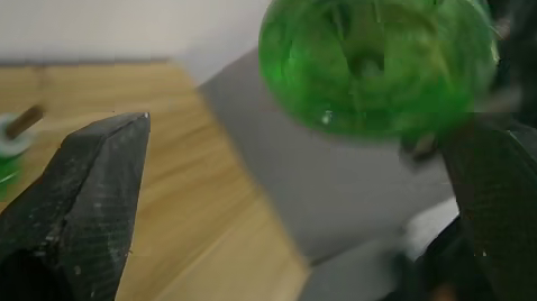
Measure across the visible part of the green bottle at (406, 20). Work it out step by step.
Real size ≈ 4.1 cm
Opposite edges: (264, 20), (490, 20)
Apparent size = 490 − 264 = 226 px
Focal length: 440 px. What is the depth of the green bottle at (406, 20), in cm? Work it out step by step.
Depth = focal length × real size ÷ apparent size = 440 × 4.1 ÷ 226 = 8.0 cm
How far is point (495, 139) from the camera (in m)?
0.079
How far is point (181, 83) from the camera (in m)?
0.523
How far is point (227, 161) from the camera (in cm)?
51.2
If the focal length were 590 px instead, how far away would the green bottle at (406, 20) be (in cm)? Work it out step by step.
Depth = focal length × real size ÷ apparent size = 590 × 4.1 ÷ 226 = 10.7 cm
